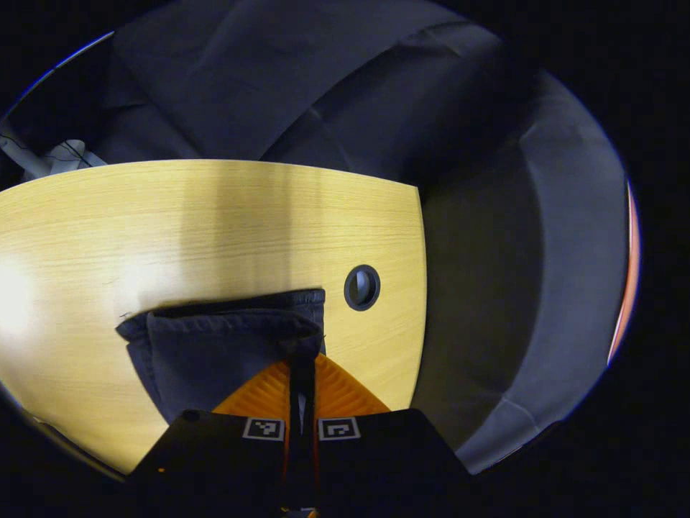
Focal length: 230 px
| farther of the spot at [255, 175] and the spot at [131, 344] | the spot at [255, 175] |
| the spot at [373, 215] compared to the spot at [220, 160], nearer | the spot at [220, 160] |
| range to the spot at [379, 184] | 295 millimetres |
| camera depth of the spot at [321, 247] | 237 millimetres |
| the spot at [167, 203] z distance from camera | 142 millimetres |
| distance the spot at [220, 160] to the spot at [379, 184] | 202 millimetres |
